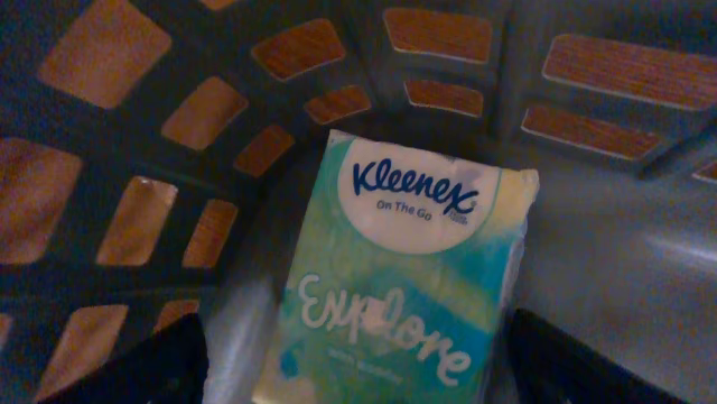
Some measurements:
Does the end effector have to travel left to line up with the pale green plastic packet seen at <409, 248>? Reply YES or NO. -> NO
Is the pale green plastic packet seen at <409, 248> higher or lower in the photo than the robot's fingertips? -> higher
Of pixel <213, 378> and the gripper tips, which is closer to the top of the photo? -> the gripper tips
